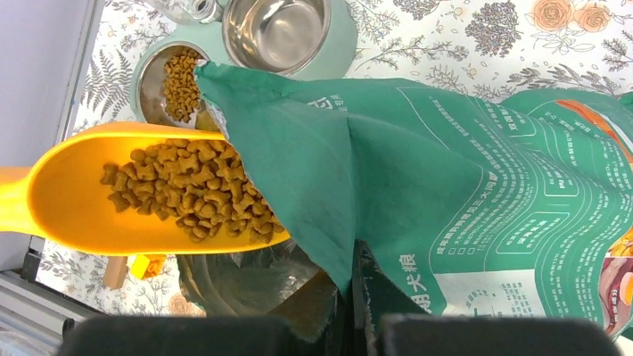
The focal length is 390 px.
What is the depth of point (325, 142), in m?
0.137
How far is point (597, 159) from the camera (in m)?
0.208
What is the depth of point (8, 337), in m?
0.597
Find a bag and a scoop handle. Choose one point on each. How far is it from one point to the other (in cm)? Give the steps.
Bag: at (497, 197), depth ≈ 16.7 cm
Scoop handle: at (1, 214), depth ≈ 14.8 cm
Gap in the image plane ≈ 19.9 cm
Depth gap = 16.7 - 14.8 = 1.9 cm
Straight-line distance = √(gap in the image plane² + depth gap²) = √(19.9² + 1.9²) = 20.0 cm
